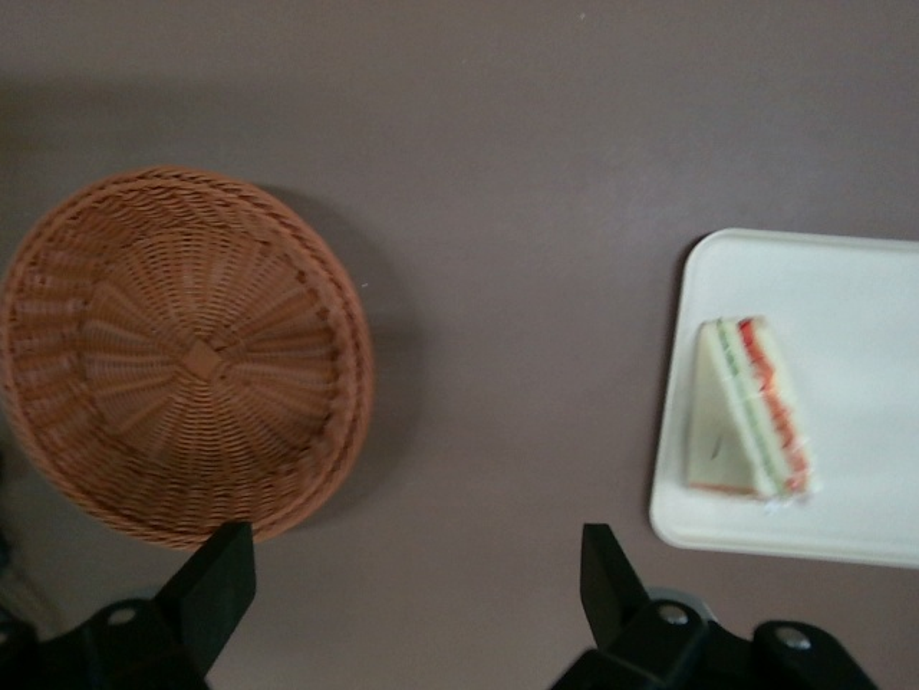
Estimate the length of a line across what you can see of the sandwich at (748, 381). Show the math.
True size ≈ 15.3 cm
Edges: (748, 318), (748, 498)
Size in the image = 498 − 318 = 180 px
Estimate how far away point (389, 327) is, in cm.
46.0
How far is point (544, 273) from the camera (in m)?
0.449
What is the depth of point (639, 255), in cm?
44.4
